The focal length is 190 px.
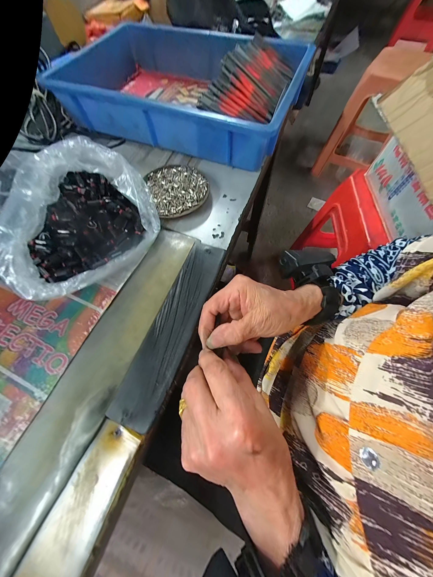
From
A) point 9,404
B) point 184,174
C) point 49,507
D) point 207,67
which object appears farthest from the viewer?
point 207,67

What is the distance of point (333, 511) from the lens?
152mm

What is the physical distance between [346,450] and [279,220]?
1154 mm

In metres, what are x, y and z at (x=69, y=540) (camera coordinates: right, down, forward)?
(-0.124, 0.212, 0.162)

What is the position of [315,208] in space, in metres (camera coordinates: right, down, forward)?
(0.604, -0.489, 1.178)

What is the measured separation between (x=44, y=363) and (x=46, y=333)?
35mm

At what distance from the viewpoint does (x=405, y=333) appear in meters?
0.162

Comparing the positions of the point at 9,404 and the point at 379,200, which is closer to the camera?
the point at 9,404

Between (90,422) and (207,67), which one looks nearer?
(90,422)

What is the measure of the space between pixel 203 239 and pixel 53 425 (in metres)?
0.275

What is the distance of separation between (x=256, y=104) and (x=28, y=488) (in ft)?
1.790

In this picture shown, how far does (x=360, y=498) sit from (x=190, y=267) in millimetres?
256

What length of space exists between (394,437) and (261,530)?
0.120 metres

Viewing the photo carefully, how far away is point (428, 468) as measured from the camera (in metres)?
0.126

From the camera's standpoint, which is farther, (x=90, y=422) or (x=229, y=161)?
(x=229, y=161)

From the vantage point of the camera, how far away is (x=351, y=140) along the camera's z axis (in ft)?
4.814

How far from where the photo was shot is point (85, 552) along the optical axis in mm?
158

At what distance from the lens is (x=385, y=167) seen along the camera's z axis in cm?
42.7

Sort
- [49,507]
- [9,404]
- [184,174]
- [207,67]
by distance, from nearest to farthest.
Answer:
[49,507] < [9,404] < [184,174] < [207,67]

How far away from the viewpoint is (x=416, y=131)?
306mm

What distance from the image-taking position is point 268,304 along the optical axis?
18.9cm

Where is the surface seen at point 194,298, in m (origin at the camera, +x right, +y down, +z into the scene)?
(-0.028, 0.013, 0.242)

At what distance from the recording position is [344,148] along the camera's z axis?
1.563 meters
